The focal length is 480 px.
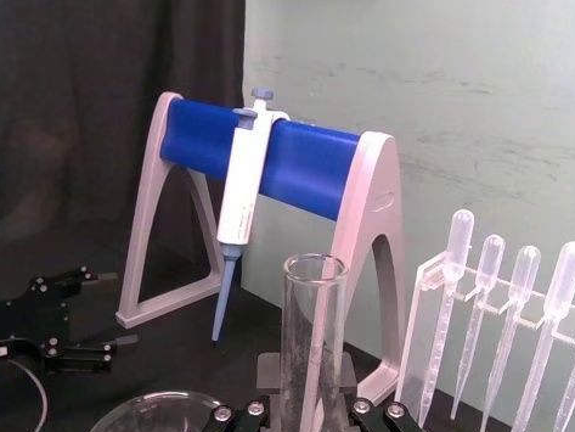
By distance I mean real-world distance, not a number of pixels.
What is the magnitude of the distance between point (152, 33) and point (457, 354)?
760 mm

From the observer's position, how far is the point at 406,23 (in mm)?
731

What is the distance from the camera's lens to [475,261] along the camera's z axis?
767 mm

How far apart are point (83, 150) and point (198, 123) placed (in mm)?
419

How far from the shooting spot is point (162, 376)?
1.651ft

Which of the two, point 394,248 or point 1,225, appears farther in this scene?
point 1,225

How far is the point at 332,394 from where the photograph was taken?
13.7 centimetres

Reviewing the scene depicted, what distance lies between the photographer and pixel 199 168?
490 millimetres

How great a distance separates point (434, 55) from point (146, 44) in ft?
1.559

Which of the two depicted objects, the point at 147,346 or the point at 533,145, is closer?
the point at 147,346

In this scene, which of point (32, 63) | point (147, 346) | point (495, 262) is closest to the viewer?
point (495, 262)

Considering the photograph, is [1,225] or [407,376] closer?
[407,376]

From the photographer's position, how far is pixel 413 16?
72.1 cm

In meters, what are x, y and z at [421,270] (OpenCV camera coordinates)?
(0.097, 0.040, 0.353)

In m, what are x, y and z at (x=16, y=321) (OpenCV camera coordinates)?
(-0.221, 0.086, 0.380)

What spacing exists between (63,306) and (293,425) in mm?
333

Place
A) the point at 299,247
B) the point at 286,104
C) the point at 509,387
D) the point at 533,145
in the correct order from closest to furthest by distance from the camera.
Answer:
1. the point at 533,145
2. the point at 509,387
3. the point at 286,104
4. the point at 299,247

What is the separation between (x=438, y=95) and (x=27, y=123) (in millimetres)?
642

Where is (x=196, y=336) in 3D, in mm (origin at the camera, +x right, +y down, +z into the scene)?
(-110, 145, 573)

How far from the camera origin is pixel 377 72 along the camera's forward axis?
2.570ft

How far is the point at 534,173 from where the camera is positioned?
672 millimetres

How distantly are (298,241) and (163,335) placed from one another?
48.1 centimetres

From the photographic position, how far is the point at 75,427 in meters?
0.429
